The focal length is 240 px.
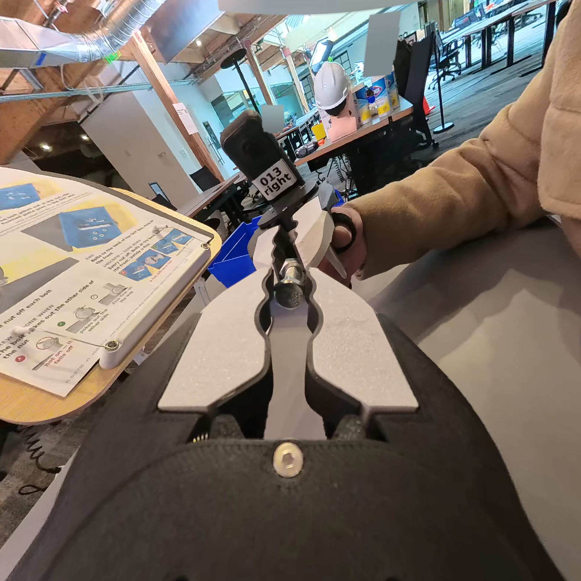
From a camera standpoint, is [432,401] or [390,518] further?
[432,401]

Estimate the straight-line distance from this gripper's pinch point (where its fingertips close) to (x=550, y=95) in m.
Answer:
0.30

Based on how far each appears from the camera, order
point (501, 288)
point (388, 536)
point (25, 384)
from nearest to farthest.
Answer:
point (388, 536) < point (25, 384) < point (501, 288)

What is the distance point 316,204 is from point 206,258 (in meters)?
0.24

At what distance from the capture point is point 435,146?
2.83m

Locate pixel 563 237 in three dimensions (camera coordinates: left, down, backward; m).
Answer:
(-0.355, -0.069, -0.318)

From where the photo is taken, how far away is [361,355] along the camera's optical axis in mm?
76

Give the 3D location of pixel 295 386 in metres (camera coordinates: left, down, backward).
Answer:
(-0.007, 0.129, -0.327)

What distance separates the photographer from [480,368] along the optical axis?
247mm

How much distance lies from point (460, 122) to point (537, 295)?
402.2cm

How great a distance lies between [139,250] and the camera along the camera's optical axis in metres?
0.35

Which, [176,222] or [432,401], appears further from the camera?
[176,222]

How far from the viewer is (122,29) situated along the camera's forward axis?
3.02 metres

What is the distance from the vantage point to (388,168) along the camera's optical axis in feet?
6.58

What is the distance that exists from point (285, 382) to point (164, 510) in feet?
1.02

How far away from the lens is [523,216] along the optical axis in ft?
1.06

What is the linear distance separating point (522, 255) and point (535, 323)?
118 millimetres

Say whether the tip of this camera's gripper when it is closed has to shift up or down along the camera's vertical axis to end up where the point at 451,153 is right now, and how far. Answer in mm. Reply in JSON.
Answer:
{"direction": "up", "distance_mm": 167}

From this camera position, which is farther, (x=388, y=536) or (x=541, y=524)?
(x=541, y=524)

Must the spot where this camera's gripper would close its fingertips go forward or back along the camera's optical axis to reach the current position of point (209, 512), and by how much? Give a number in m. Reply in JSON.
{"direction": "back", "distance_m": 0.100}

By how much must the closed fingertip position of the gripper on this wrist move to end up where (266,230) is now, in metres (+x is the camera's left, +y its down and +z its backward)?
(0.023, -0.047, -0.091)

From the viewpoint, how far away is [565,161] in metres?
0.21

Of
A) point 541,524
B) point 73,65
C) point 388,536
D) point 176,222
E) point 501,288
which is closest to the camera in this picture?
point 388,536

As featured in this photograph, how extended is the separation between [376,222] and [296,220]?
15.1 cm

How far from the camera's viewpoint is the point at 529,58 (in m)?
3.72

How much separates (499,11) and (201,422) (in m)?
7.11

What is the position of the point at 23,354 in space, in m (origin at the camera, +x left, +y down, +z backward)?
(0.251, 0.060, -0.229)
